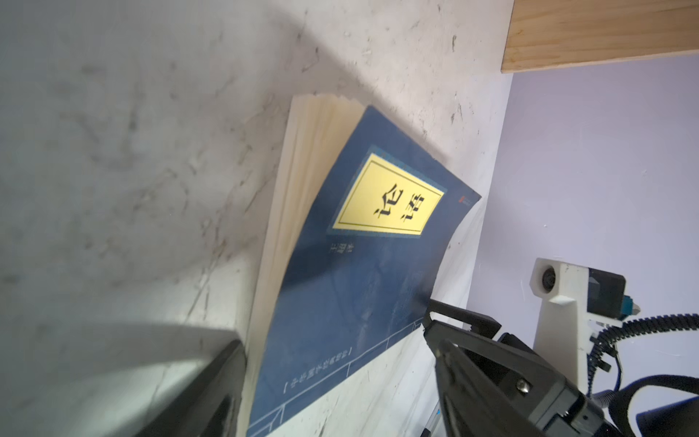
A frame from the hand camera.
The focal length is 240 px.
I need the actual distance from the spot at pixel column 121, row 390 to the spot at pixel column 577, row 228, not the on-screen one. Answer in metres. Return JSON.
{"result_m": 0.58}
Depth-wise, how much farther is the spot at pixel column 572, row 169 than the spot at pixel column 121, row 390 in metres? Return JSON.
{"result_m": 0.35}
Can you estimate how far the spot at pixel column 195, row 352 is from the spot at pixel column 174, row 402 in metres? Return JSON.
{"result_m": 0.02}
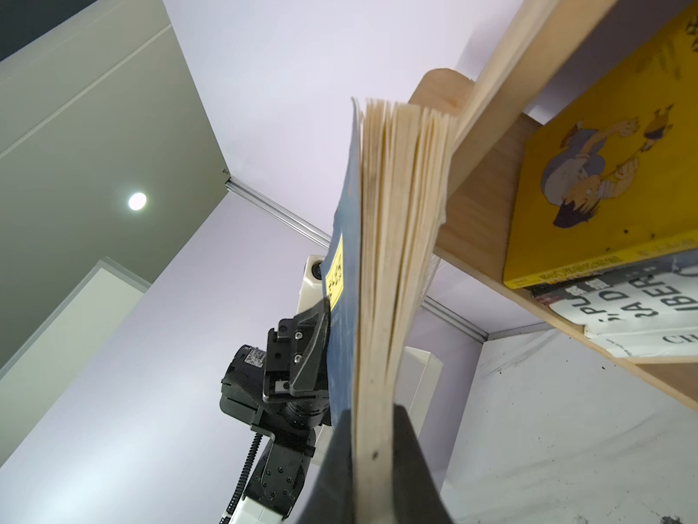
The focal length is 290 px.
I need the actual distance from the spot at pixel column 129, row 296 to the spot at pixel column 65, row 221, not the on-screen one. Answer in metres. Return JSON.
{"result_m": 1.12}
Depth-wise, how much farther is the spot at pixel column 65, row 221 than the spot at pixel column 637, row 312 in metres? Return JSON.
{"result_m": 1.51}
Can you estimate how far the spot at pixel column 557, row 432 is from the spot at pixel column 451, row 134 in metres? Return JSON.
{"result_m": 0.64}
